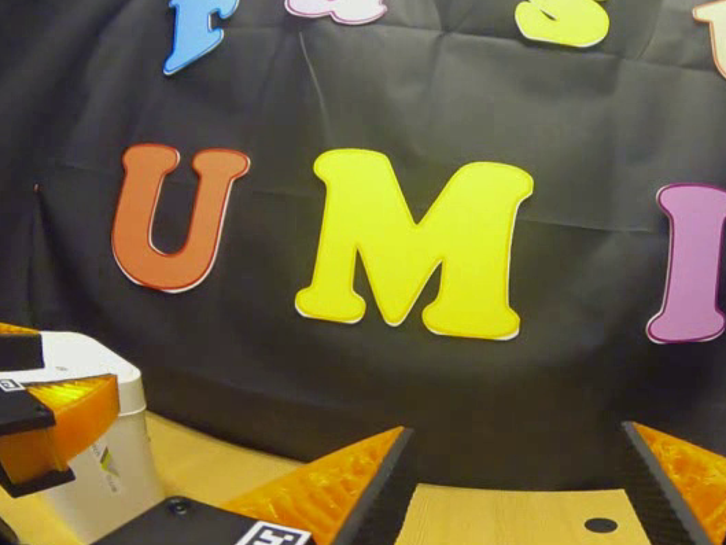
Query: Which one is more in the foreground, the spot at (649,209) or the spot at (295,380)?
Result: the spot at (649,209)
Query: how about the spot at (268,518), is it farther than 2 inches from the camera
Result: yes
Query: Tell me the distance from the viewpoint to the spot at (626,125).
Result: approx. 23.4 inches
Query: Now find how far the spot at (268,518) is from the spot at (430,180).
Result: approx. 25.3 inches
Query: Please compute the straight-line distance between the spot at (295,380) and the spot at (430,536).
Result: approx. 14.2 inches
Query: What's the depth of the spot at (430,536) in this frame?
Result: approx. 22.2 inches
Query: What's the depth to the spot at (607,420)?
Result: approx. 24.1 inches
